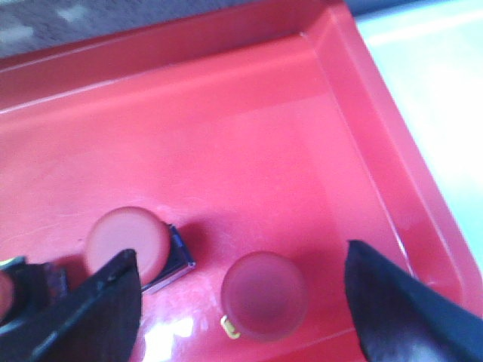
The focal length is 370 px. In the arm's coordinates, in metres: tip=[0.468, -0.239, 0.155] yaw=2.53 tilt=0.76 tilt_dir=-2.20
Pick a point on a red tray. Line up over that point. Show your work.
Red tray: pixel (245, 122)
Where the gripper would land: (247, 289)
Error right in the image: about 0.003 m
Error up in the image: about 0.122 m
Image right, in the arm's axes = (cos(yaw), sin(yaw)) = (cos(2.53), sin(2.53)) = (-0.819, 0.574)
Image up, in the arm's axes = (-sin(yaw), cos(yaw)) = (-0.574, -0.819)
Move = error right * image right + error up * image up = 0.003 * (-0.819, 0.574) + 0.122 * (-0.574, -0.819) = (-0.072, -0.098) m
Goal = tip + move = (0.468, -0.239) + (-0.072, -0.098) = (0.396, -0.337) m
Length of the move = sqrt((-0.072)^2 + (-0.098)^2) = 0.122 m
Lined up before moving (within 0.02 m)? 0.122 >= 0.02, so no
